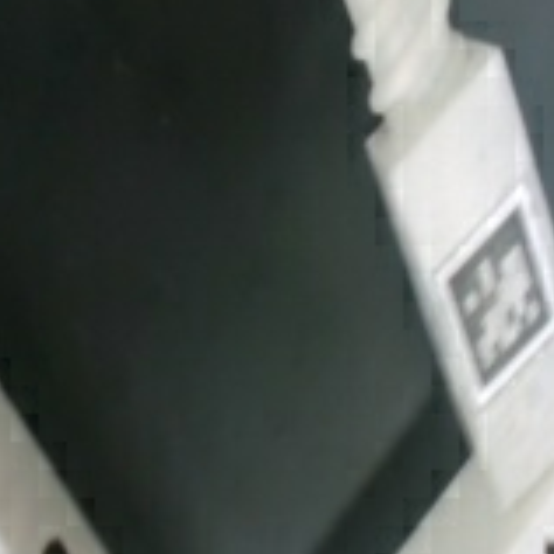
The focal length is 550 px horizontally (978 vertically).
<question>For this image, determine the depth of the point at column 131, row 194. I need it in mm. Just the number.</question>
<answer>157</answer>
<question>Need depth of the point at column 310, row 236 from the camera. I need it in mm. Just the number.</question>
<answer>161</answer>
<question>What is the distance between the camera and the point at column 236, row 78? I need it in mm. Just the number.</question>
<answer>153</answer>
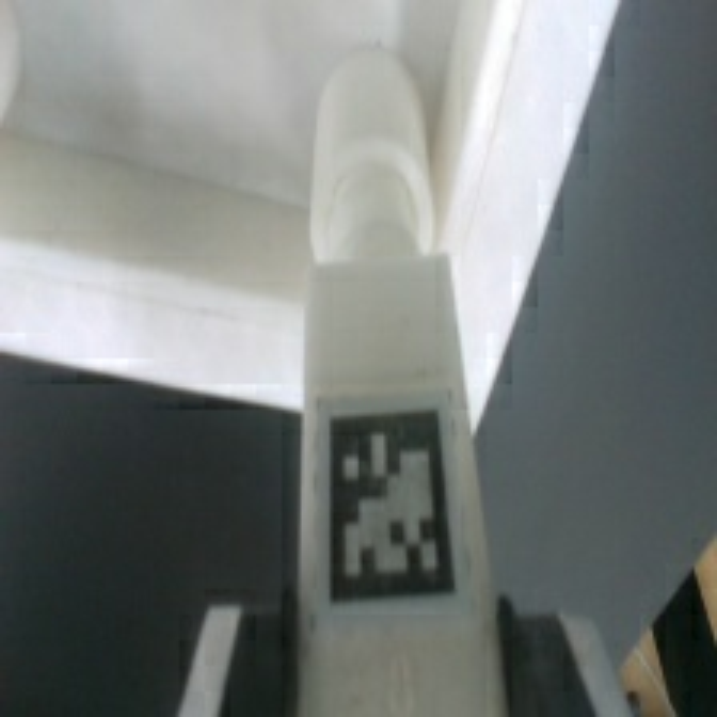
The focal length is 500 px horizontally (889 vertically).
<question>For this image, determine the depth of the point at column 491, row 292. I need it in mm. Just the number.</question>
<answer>146</answer>
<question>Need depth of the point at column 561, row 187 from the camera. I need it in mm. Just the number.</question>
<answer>165</answer>
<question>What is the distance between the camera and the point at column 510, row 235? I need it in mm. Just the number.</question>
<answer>137</answer>
